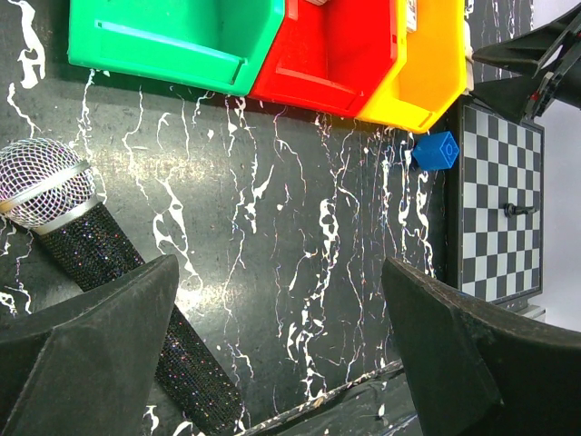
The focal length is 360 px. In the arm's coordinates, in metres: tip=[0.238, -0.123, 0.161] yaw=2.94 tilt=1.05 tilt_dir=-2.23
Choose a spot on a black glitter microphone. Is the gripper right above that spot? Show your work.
Black glitter microphone: at (47, 186)
Going straight down, the gripper lands at: (160, 247)
Error right in the image ≈ -0.076 m
Error up in the image ≈ 0.037 m
Image right, in the arm's axes = (cos(yaw), sin(yaw)) = (cos(2.94), sin(2.94)) = (-0.980, 0.200)
Image up, in the arm's axes = (-sin(yaw), cos(yaw)) = (-0.200, -0.980)
Move = error right × image right + error up × image up = -0.076 × (-0.980, 0.200) + 0.037 × (-0.200, -0.980) = (0.067, -0.051) m
New position = tip + move = (0.238, -0.123) + (0.067, -0.051) = (0.305, -0.174) m
Length of the move = √(0.067² + (-0.051)²) = 0.084 m
Lined up (within 0.02 m)? 0.084 ≥ 0.02, so no
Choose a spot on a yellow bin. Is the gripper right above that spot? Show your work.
Yellow bin: at (424, 81)
Going straight down, the gripper lands at: (160, 247)
Error right in the image ≈ 0.284 m
Error up in the image ≈ 0.185 m
Image right, in the arm's axes = (cos(yaw), sin(yaw)) = (cos(2.94), sin(2.94)) = (-0.980, 0.200)
Image up, in the arm's axes = (-sin(yaw), cos(yaw)) = (-0.200, -0.980)
Move = error right × image right + error up × image up = 0.284 × (-0.980, 0.200) + 0.185 × (-0.200, -0.980) = (-0.315, -0.124) m
New position = tip + move = (0.238, -0.123) + (-0.315, -0.124) = (-0.077, -0.247) m
Length of the move = √((-0.315)² + (-0.124)²) = 0.339 m
Lined up (within 0.02 m)? 0.339 ≥ 0.02, so no
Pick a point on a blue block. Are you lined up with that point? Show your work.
Blue block: at (437, 150)
Going straight down, the gripper lands at: (160, 247)
Error right in the image ≈ 0.310 m
Error up in the image ≈ 0.108 m
Image right, in the arm's axes = (cos(yaw), sin(yaw)) = (cos(2.94), sin(2.94)) = (-0.980, 0.200)
Image up, in the arm's axes = (-sin(yaw), cos(yaw)) = (-0.200, -0.980)
Move = error right × image right + error up × image up = 0.310 × (-0.980, 0.200) + 0.108 × (-0.200, -0.980) = (-0.325, -0.044) m
New position = tip + move = (0.238, -0.123) + (-0.325, -0.044) = (-0.087, -0.167) m
Length of the move = √((-0.325)² + (-0.044)²) = 0.328 m
Lined up (within 0.02 m)? 0.328 ≥ 0.02, so no
